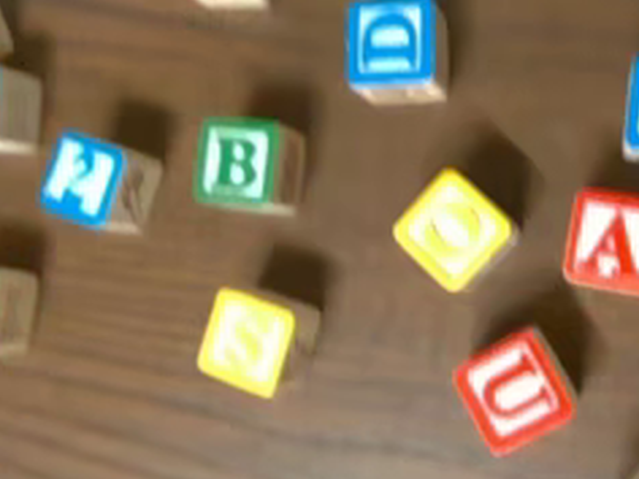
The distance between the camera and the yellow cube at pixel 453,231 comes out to 29.2 centimeters.
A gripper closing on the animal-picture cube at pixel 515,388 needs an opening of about 3.2 centimeters.
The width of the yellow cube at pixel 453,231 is 3.3 centimeters.
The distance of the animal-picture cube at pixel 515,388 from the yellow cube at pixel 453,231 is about 5.5 centimeters.
